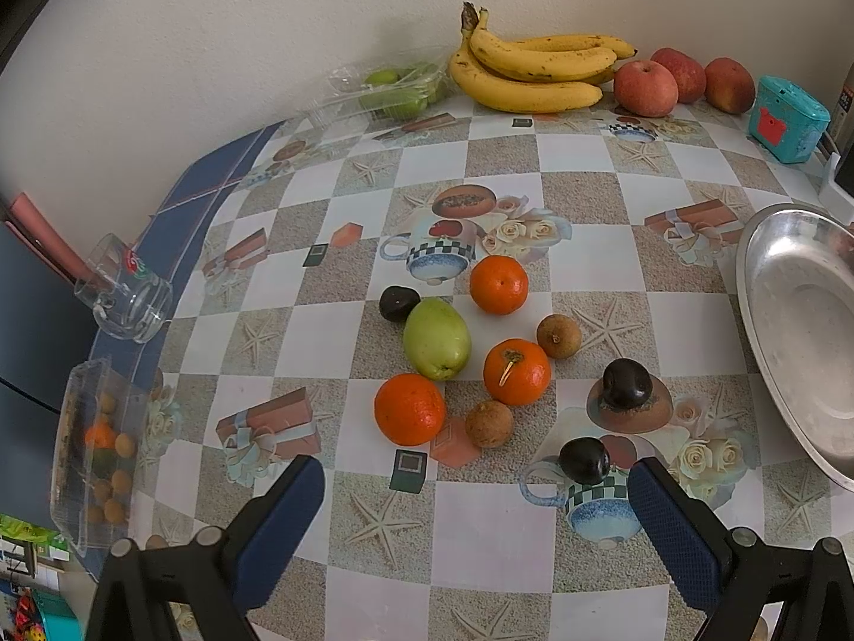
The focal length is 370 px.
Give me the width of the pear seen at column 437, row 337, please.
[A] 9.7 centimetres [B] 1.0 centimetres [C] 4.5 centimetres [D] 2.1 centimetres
C
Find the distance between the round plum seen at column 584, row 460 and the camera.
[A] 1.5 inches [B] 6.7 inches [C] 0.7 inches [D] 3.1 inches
B
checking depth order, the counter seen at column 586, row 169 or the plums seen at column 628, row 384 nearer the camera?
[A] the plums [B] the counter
A
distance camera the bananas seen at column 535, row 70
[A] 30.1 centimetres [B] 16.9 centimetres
A
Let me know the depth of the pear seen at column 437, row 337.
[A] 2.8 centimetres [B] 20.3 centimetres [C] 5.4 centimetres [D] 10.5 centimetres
B
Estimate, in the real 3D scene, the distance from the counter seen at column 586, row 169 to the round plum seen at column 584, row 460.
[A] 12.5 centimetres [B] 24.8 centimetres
B
